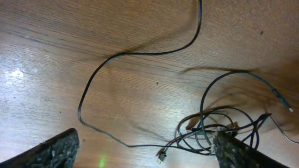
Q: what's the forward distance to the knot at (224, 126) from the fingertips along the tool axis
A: 17.6 centimetres
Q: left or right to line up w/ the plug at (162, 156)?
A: right
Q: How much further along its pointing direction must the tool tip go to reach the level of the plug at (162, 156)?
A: 16.5 centimetres
